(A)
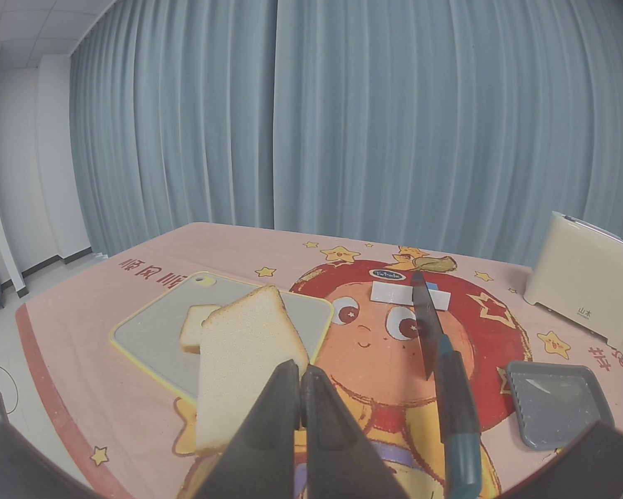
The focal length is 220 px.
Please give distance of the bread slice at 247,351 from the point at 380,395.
14.7 cm
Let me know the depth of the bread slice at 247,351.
9.4 cm
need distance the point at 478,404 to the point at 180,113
165.3 cm
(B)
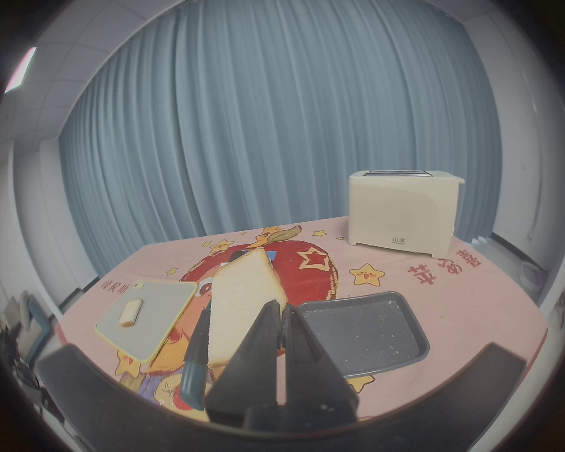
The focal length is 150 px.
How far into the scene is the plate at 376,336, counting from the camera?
14.2 cm
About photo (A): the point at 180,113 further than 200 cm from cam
no
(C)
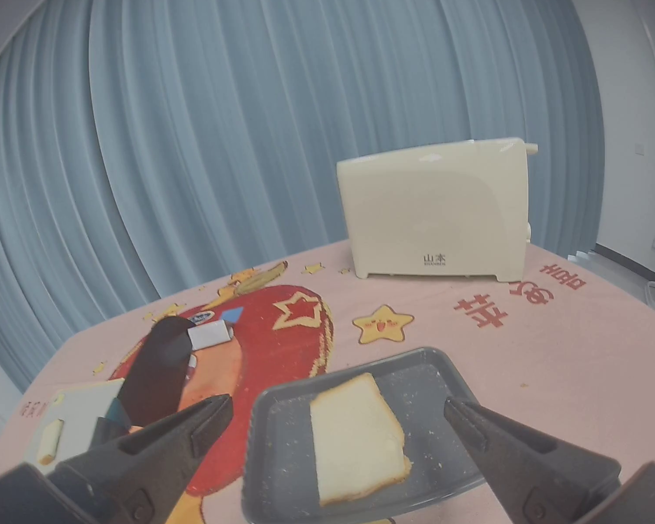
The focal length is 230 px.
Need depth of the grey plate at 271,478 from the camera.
10.4 cm
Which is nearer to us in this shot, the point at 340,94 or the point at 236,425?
the point at 236,425
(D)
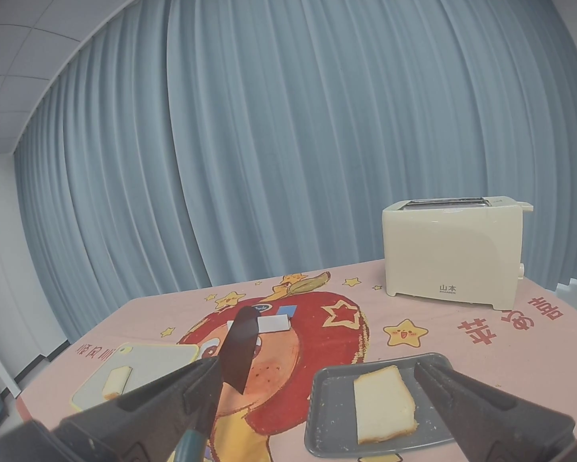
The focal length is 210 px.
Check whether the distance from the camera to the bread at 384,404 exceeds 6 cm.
yes
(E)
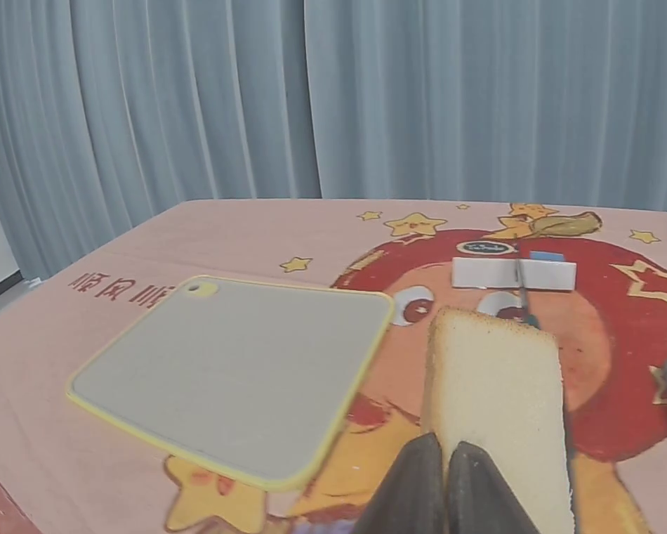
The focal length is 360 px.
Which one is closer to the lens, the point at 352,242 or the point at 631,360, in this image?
the point at 631,360
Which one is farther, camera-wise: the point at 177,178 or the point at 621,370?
the point at 177,178
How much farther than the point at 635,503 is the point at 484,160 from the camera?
80.7 cm
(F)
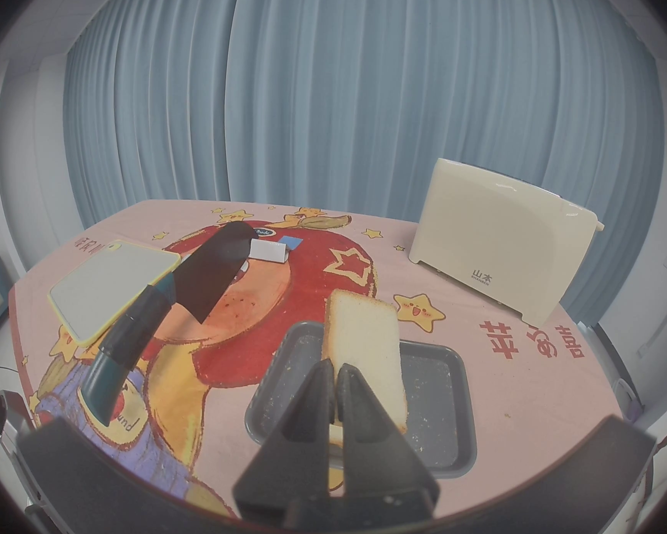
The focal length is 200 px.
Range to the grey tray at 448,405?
12.4 cm
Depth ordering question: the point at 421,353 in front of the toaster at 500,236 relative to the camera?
yes
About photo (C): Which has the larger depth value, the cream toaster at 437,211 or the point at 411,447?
the cream toaster at 437,211
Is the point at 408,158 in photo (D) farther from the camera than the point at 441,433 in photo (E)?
yes
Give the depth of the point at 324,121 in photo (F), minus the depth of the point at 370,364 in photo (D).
55.2 cm
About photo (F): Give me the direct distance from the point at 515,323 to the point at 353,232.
30.1 cm
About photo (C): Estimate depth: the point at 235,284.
42.9 cm
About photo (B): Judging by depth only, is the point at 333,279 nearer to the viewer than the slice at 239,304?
no
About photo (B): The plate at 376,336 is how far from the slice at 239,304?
17.2 cm
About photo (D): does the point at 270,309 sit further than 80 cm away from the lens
no
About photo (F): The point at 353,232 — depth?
37.9 cm
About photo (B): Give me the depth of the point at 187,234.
114.0 cm
